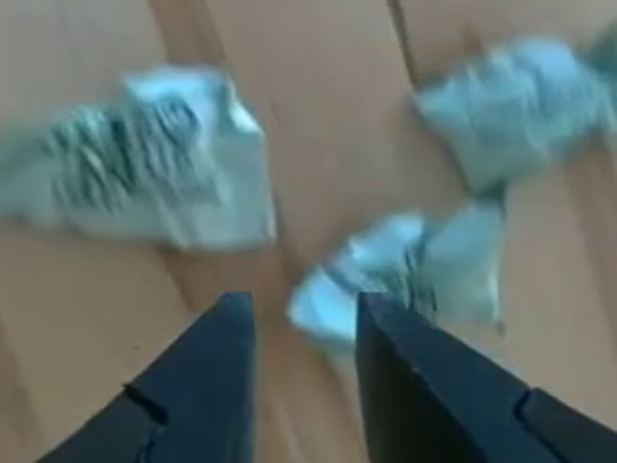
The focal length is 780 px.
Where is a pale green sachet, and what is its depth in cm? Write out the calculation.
Position in the image: (535, 98)
Opposite edges: (532, 39), (562, 161)
Apparent size = sqrt((562 - 532)^2 + (161 - 39)^2) = 126 px
True size: about 2.4 cm
Distance = focal length * true size / apparent size = 780 * 2.4 / 126 = 14.9 cm
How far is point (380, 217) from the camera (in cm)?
15.0
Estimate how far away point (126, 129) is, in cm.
13.3
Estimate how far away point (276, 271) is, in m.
0.147
